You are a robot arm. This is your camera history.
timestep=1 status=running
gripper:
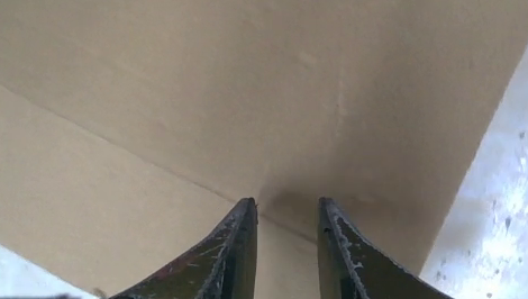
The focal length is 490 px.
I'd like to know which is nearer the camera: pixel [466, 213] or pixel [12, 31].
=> pixel [12, 31]
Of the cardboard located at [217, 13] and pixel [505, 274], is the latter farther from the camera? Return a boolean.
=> true
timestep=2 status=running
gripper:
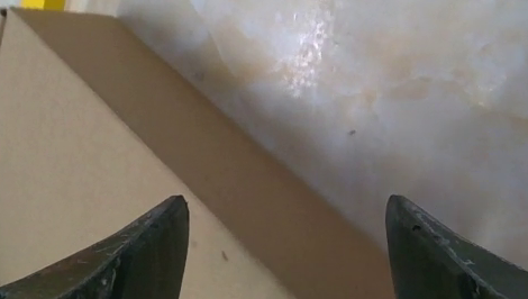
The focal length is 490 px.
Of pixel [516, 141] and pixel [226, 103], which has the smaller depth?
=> pixel [516, 141]
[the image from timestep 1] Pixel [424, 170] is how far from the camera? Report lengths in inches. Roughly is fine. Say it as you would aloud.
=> six inches
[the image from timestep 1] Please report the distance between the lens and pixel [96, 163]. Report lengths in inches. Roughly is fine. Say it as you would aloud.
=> seven inches
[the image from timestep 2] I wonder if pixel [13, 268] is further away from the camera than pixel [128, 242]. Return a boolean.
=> true
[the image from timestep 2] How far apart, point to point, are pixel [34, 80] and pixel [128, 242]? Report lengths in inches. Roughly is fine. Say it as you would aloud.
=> six inches
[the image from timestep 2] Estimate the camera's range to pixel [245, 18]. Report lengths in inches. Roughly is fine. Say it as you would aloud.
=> nine inches
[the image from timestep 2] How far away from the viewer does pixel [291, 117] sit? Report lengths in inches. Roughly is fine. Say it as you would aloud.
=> eight inches
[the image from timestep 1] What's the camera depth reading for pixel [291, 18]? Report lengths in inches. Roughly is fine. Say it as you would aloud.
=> six inches
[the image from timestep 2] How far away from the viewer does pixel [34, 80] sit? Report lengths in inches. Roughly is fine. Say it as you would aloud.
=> nine inches
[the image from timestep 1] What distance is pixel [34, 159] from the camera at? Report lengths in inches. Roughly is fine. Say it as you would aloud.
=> seven inches
